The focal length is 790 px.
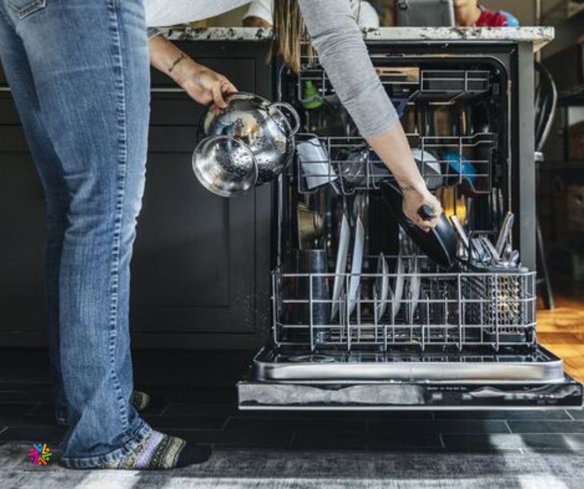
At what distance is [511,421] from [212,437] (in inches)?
23.4

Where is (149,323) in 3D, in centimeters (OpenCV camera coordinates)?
(-37, 20, 203)

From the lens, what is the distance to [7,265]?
207 centimetres

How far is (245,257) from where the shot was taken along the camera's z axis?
201 cm

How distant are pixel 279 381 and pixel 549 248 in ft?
13.7

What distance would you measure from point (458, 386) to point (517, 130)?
754 mm

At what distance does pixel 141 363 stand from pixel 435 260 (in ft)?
2.96

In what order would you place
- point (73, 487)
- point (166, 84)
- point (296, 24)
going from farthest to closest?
point (166, 84) > point (296, 24) > point (73, 487)

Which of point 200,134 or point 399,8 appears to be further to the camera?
point 399,8

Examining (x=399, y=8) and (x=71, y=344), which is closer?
(x=71, y=344)

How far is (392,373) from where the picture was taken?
132 centimetres

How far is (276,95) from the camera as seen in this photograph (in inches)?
75.2

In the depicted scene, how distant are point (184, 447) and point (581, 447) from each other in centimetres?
70

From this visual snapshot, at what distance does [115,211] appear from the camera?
122cm

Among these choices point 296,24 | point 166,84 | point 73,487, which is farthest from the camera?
point 166,84

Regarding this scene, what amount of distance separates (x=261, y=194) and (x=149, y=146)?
1.01ft

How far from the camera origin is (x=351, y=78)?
4.08 ft

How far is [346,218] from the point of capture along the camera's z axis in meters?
1.78

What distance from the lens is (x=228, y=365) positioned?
2.15m

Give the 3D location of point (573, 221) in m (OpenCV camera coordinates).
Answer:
(1.76, -0.14, 4.93)

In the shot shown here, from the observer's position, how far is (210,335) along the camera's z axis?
2.03 m

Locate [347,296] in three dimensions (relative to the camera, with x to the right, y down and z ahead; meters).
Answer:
(0.10, 0.09, 1.40)

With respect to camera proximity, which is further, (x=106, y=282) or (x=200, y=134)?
(x=200, y=134)
